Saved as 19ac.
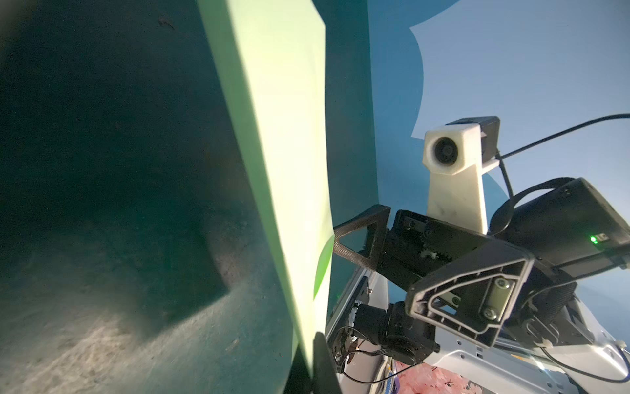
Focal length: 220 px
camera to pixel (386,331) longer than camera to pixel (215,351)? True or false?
true

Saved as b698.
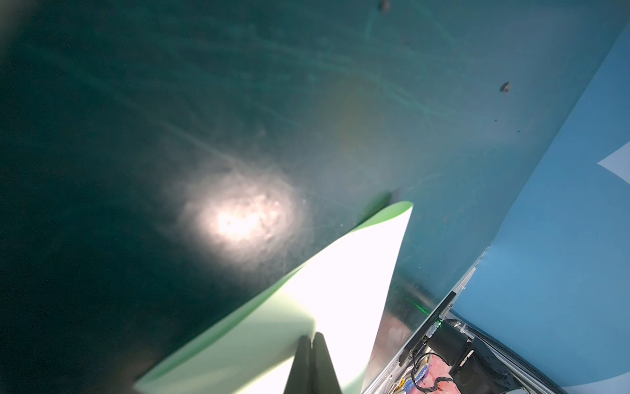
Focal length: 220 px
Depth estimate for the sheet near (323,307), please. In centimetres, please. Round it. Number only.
9

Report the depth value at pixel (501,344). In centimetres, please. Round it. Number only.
66

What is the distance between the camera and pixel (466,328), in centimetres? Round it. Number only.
73

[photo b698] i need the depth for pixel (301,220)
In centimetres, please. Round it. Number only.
6

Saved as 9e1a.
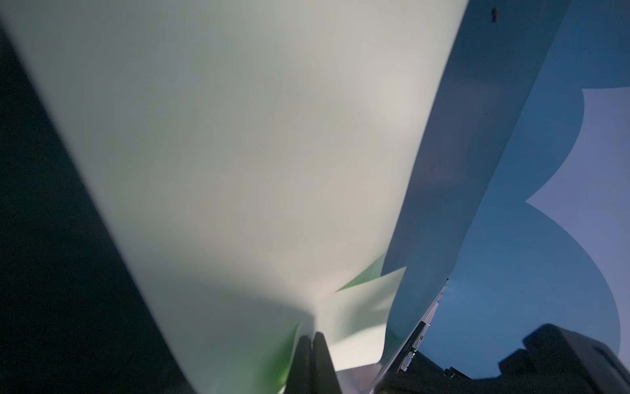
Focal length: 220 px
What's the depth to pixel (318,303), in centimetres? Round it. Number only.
9

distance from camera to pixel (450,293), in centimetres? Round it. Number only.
60

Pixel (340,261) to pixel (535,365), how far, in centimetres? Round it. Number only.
12

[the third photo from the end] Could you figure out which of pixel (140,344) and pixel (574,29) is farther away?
pixel (574,29)

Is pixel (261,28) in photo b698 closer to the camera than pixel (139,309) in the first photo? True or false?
true

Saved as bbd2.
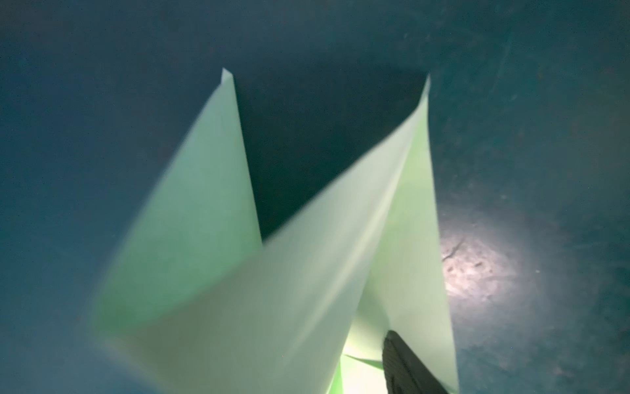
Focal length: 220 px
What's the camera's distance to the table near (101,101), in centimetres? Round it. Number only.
10

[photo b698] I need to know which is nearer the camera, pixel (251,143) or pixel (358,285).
pixel (251,143)

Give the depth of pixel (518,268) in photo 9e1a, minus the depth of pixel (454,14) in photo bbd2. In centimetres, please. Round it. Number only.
42

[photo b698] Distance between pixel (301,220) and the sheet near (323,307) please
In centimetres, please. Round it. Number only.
5

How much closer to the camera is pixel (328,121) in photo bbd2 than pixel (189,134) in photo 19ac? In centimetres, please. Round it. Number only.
7

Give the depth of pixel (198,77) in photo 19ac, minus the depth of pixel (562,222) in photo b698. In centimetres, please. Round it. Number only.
-29

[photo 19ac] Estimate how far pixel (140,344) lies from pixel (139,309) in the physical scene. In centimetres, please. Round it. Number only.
2

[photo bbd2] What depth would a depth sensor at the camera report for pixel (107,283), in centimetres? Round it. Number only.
12

